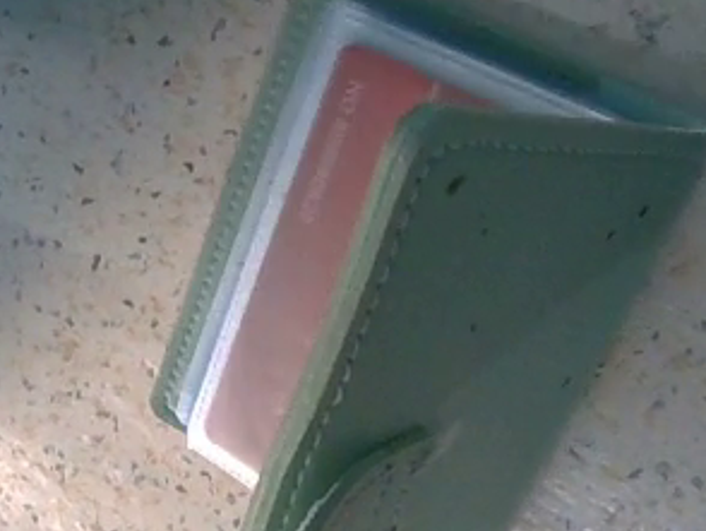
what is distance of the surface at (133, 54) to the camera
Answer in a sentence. That's 20.5 centimeters.
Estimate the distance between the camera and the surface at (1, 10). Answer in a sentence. I'd say 21.9 centimeters.
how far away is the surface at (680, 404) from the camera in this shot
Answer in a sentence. It's 16.8 centimeters away.
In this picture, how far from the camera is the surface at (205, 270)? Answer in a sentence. It's about 19.8 centimeters away.
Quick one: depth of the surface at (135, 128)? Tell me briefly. Approximately 20.8 centimeters.
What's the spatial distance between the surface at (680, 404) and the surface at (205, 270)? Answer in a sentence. It's about 9.7 centimeters.
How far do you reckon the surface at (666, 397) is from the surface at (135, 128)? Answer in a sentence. That's roughly 12.3 centimeters.
